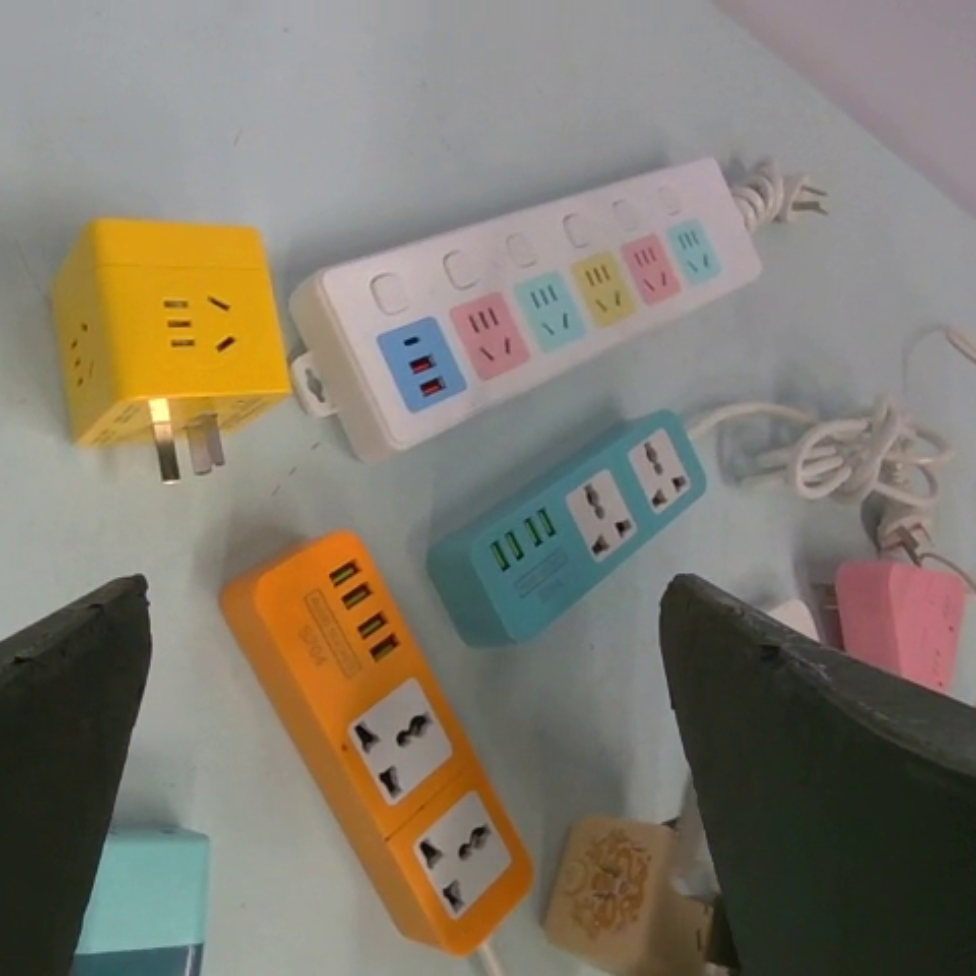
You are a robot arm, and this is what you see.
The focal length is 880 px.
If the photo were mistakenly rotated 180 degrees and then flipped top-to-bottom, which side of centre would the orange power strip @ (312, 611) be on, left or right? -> Right.
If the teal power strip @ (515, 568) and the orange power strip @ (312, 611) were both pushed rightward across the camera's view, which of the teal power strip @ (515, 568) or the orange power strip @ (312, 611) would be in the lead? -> The teal power strip.
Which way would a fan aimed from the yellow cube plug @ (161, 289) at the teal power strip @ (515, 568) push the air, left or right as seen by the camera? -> Right.
